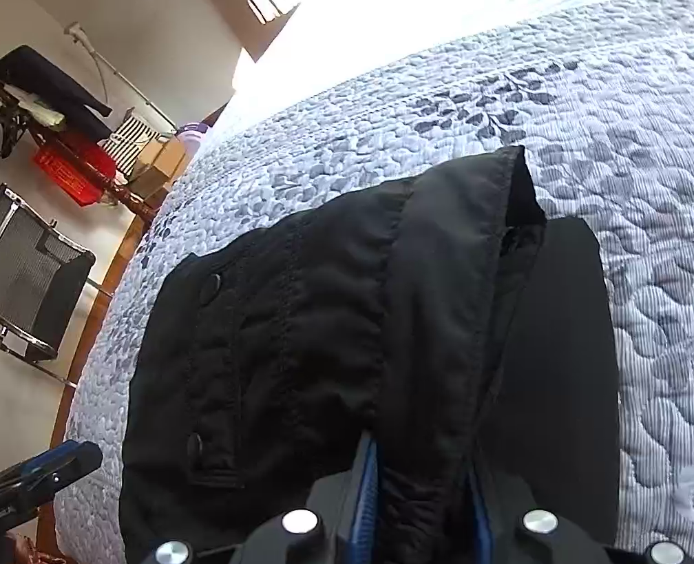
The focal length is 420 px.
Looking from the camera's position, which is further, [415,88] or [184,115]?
[184,115]

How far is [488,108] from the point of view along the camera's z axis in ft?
1.19

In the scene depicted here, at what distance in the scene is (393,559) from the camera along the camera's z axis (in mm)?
90

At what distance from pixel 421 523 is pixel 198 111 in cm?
280.4

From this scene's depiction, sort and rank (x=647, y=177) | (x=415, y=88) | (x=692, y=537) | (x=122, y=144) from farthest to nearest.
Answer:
(x=122, y=144), (x=415, y=88), (x=647, y=177), (x=692, y=537)

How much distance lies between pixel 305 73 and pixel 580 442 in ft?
2.71

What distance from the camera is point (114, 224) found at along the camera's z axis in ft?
7.15

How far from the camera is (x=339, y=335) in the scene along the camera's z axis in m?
0.12

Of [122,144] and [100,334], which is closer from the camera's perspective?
[100,334]

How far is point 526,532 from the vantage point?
0.06 metres

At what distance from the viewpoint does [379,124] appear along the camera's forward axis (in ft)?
1.52

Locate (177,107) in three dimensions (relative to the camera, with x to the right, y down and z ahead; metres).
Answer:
(-1.113, -1.129, 2.390)

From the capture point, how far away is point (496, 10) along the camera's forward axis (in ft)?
1.69

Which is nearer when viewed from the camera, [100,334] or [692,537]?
[692,537]

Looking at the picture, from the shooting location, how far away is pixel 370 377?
111 millimetres

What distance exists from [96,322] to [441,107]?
2193 millimetres

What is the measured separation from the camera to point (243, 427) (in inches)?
6.17

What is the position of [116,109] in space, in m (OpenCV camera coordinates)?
(-1.381, -1.037, 2.063)

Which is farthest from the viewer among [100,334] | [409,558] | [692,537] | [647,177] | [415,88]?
[100,334]

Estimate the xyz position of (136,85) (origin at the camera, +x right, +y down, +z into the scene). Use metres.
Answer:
(-1.339, -1.235, 2.185)

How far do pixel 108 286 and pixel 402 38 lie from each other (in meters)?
2.08

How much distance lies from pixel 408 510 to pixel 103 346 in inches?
26.20

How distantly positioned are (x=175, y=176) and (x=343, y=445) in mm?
2443
